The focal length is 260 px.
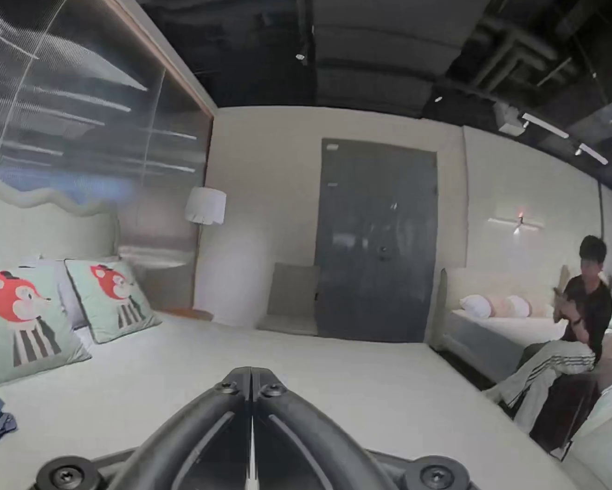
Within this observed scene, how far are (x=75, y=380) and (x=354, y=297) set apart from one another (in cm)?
275.2

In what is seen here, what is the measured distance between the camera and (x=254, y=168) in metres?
3.004

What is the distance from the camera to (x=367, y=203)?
299.2 cm

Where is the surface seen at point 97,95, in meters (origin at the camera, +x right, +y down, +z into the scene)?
(-1.271, -0.993, 1.136)

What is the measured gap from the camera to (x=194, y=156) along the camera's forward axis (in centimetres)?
269.1

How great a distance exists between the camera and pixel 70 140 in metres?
0.996

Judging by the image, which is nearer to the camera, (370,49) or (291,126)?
(370,49)

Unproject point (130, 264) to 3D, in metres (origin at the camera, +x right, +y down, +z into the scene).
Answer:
(-1.330, 0.145, 1.696)

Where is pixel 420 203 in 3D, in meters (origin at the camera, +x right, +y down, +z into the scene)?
(1.378, -0.498, 2.991)

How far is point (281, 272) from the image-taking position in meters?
2.207

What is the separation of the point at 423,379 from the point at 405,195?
2471 mm

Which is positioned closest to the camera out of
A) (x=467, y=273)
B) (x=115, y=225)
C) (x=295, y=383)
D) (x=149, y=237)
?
(x=295, y=383)

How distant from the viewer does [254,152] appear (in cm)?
301.9

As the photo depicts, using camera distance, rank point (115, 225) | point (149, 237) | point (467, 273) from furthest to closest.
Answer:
point (467, 273), point (149, 237), point (115, 225)

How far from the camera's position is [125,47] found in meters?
1.265

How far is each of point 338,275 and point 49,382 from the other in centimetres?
275.6

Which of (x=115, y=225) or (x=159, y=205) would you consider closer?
(x=115, y=225)

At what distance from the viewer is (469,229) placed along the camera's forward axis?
293.6 centimetres

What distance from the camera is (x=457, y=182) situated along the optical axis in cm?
299.7

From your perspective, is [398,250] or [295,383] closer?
[295,383]

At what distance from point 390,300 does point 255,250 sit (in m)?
1.661

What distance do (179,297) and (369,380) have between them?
2.289m

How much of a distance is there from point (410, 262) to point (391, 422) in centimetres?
257.4
